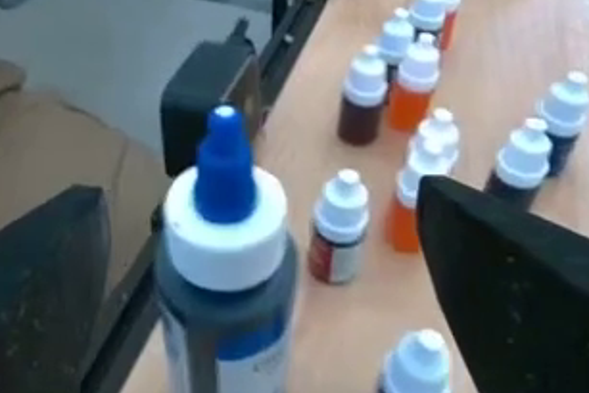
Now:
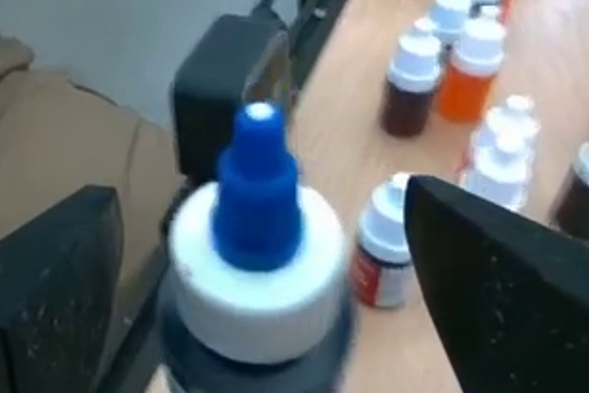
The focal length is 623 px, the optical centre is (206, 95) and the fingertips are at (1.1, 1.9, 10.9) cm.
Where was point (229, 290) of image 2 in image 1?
[206, 236]
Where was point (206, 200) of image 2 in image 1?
[187, 177]
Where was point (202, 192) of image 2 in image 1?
[185, 174]
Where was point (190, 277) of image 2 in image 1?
[178, 229]
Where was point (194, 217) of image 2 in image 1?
[179, 189]
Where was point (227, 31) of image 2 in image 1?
[205, 55]
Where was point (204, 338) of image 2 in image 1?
[188, 274]
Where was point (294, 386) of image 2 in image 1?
[252, 309]
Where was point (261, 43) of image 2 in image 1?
[236, 65]
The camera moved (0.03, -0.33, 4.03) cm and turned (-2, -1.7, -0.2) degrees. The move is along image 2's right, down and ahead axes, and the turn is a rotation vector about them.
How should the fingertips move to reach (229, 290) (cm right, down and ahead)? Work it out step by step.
Same point in image 1: (206, 236)
Lens distortion: small
Corrected for the turn = (206, 236) rotated by (2, 1.7, 0.2) degrees = (224, 213)
Shift in y = 213 − 290 = -77 px
Pixels from centre = 213 − 95 = 118 px
Depth = (focal length × move down − pixels from centre × move ahead) / shift = (623 × (-0.33) − 118 × 4.03) / (-77) = (-205.59 − 475.54) / (-77) = -681.13 / (-77) = 8.8 cm
Right of the camera = (x − centre x) × depth / focal length = (229 − 206) × 8.8 / 623 = 0.3 cm
Down from the camera = (y − centre y) × depth / focal length = (290 − 95) × 8.8 / 623 = 2.8 cm
From the fingertips = (right, down, depth) − fingertips = (0.3, 2.8, 8.8) − (1.1, 1.9, 10.9) = (-0.8, 0.9, -2.1) cm
Between the fingers? yes
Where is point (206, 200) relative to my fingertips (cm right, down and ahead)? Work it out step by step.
Same point in image 1: (187, 177)
Lens distortion: small
Corrected for the turn = (187, 177) rotated by (2, 1.7, 0.2) degrees = (205, 155)
Shift in y = 155 − 200 = -45 px
Pixels from centre = 155 − 95 = 60 px
Depth = (focal length × move down − pixels from centre × move ahead) / shift = (623 × (-0.33) − 60 × 4.03) / (-45) = (-205.59 − 241.8) / (-45) = -447.39 / (-45) = 9.9 cm
Right of the camera = (x − centre x) × depth / focal length = (206 − 206) × 9.9 / 623 = 0.0 cm
Down from the camera = (y − centre y) × depth / focal length = (200 − 95) × 9.9 / 623 = 1.7 cm
From the fingertips = (right, down, depth) − fingertips = (0.0, 1.7, 9.9) − (1.1, 1.9, 10.9) = (-1.1, -0.2, -1.0) cm
Between the fingers? yes
